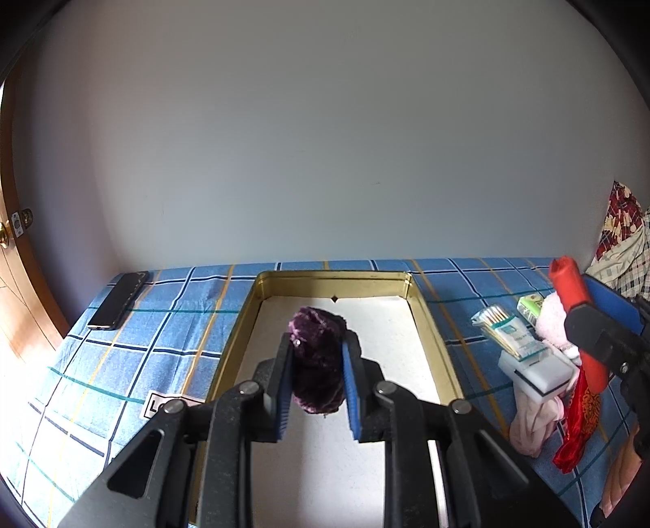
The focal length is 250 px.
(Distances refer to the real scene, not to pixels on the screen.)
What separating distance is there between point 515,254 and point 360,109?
45.7 centimetres

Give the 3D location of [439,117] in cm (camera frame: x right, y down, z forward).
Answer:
(19.4, -25.6, 30.1)

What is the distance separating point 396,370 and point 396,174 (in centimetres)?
29.0

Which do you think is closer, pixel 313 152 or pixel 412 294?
pixel 412 294

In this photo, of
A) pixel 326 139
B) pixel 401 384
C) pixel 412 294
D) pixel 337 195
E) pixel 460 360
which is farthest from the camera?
pixel 337 195

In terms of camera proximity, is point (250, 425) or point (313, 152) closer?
point (250, 425)

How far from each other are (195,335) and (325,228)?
25.8 cm

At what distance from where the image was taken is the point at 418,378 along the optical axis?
223mm

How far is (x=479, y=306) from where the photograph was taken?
31.8cm

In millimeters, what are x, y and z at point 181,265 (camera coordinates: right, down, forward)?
(-261, -24, 427)

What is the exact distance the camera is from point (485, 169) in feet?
1.126

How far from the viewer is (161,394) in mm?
210

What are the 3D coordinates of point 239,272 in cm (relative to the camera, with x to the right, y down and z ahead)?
(-13.2, -1.0, 40.5)

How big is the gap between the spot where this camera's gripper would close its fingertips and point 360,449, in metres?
0.119

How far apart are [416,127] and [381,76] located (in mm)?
97

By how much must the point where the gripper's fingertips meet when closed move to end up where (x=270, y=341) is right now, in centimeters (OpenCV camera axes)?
(-5.4, 3.7, 14.3)

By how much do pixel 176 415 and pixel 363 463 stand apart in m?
0.164

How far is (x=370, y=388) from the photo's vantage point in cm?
8.1

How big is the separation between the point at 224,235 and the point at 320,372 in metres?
0.354

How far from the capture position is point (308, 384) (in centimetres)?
11.0

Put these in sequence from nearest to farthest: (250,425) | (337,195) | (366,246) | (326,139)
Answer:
(250,425) < (326,139) < (337,195) < (366,246)

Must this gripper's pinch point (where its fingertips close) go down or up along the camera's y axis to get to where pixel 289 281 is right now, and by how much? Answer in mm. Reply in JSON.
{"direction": "up", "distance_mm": 30}

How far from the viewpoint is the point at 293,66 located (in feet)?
0.857

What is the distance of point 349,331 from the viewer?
0.399 feet

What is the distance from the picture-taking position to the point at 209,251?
41.6 centimetres

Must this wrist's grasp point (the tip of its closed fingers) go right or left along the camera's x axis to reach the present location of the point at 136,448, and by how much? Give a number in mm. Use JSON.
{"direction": "left", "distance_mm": 52}
